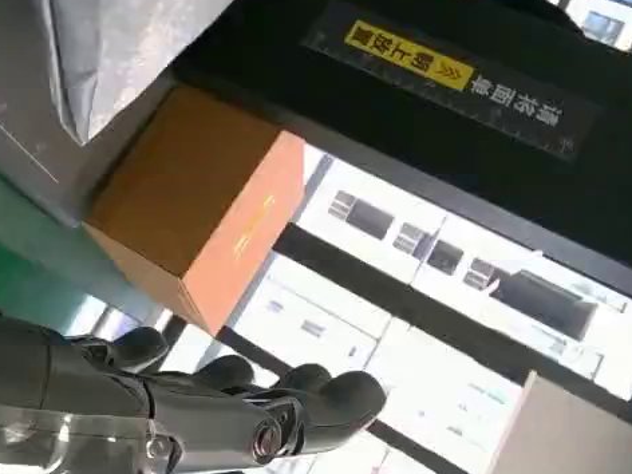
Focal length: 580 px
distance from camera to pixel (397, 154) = 41.6 cm
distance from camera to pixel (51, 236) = 45.4 cm
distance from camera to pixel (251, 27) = 44.3 cm
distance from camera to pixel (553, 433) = 239.7 cm
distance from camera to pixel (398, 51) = 43.6 cm
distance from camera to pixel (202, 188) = 47.6 cm
